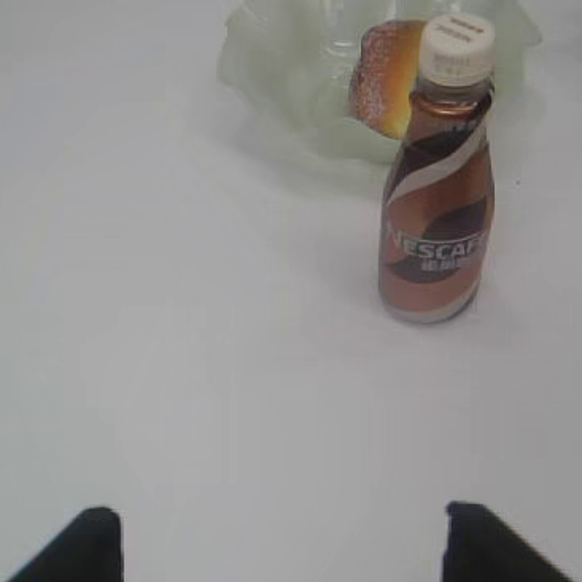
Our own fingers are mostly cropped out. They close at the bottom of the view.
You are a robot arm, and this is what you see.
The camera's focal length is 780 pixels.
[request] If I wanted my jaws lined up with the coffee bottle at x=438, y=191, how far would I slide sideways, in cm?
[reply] Maybe 7.7cm right.
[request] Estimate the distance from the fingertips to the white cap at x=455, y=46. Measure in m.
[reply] 0.279m from the fingertips.
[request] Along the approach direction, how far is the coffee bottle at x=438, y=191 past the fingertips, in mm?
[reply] 280mm forward.
